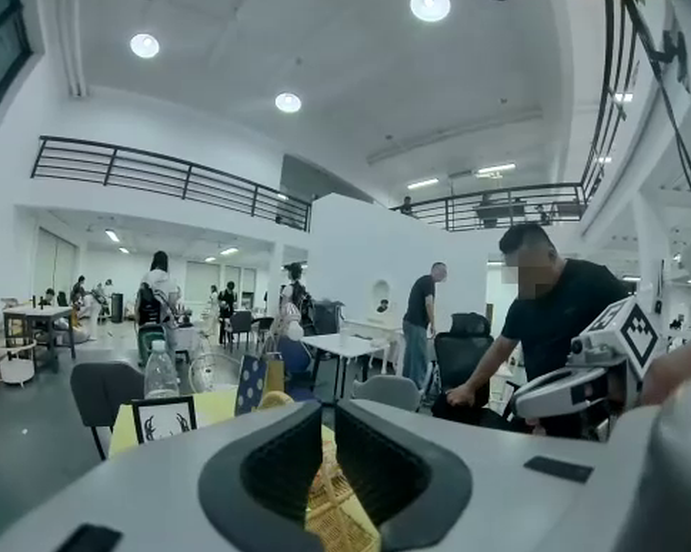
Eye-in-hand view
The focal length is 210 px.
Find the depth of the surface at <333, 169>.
6.12 m
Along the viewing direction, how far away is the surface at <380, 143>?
5.94 m
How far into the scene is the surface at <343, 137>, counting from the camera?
5.69 m
